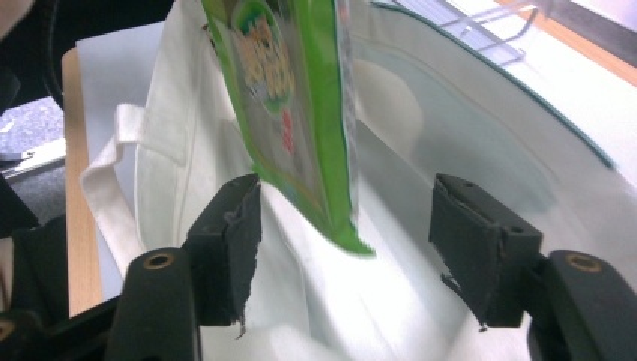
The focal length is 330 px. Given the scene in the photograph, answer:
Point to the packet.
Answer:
(293, 97)

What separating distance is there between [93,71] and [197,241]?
0.403 meters

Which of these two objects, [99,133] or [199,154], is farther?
[99,133]

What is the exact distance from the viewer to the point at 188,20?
0.236m

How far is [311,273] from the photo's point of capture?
0.225 m

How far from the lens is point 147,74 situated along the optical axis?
36.5 cm

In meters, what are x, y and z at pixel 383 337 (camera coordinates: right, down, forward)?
(0.041, 0.097, 0.201)

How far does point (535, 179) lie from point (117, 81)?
401 millimetres

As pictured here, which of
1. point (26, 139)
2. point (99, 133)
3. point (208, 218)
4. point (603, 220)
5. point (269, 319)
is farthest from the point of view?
point (26, 139)

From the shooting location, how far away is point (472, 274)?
79 millimetres

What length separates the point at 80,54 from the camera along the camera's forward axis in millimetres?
389

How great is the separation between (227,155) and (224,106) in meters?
0.047

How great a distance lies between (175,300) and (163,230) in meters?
0.114

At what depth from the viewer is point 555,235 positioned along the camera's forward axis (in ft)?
0.547

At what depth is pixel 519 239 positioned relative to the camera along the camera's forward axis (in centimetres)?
6.8

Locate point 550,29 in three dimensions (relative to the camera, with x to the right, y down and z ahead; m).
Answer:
(0.295, -0.191, 0.410)

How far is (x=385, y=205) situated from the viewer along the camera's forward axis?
254mm

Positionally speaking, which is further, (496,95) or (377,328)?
(377,328)
